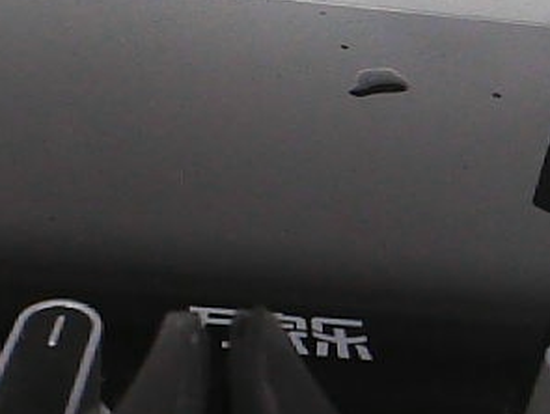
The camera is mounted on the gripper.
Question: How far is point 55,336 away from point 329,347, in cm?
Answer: 9.0 centimeters

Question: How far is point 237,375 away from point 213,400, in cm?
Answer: 0.4 centimeters

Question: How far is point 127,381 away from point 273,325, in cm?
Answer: 11.8 centimeters

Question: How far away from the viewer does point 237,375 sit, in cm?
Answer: 10.1 centimeters

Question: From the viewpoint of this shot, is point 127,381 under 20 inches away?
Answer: Yes

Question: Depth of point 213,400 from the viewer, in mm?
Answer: 101 millimeters

